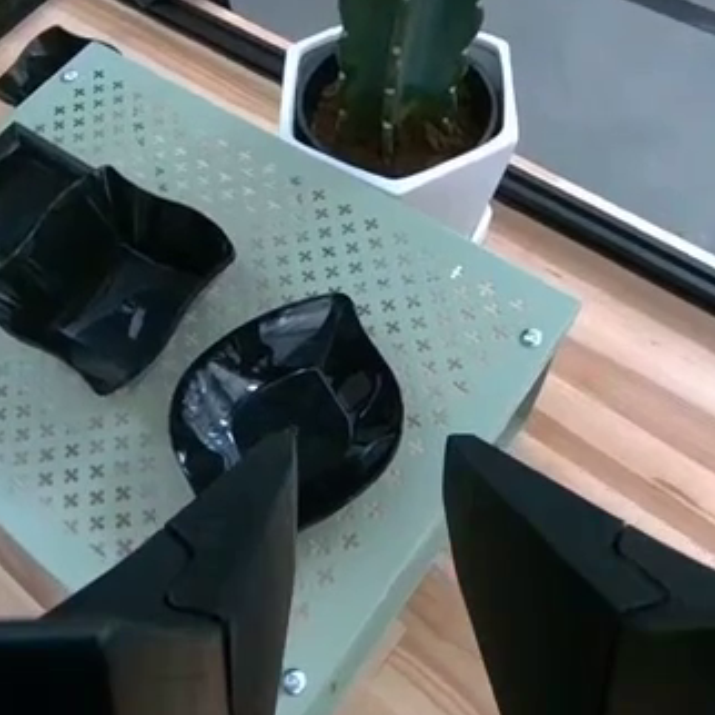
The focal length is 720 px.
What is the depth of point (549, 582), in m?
0.070
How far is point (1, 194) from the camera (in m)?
0.360
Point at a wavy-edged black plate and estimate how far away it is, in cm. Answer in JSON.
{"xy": [294, 371], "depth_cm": 29.0}
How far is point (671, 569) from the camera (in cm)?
6.4
